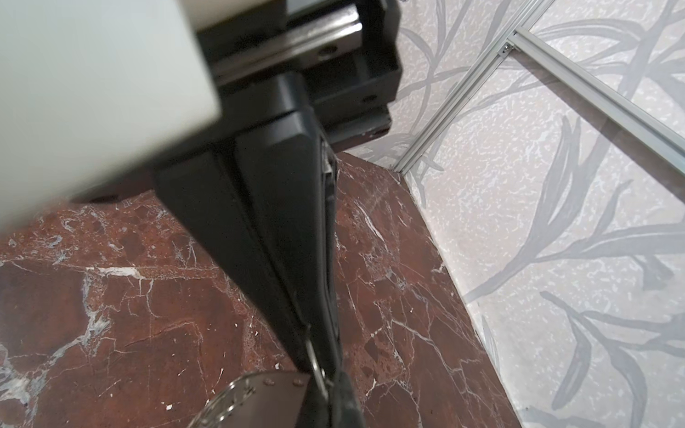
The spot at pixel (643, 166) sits 495 millimetres from the camera.
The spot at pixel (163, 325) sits 316 millimetres from the camera.
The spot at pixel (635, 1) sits 544 millimetres from the camera.
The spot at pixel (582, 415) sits 495 millimetres from the camera.
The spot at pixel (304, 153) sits 76 millimetres from the camera.
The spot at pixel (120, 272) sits 323 millimetres from the camera.
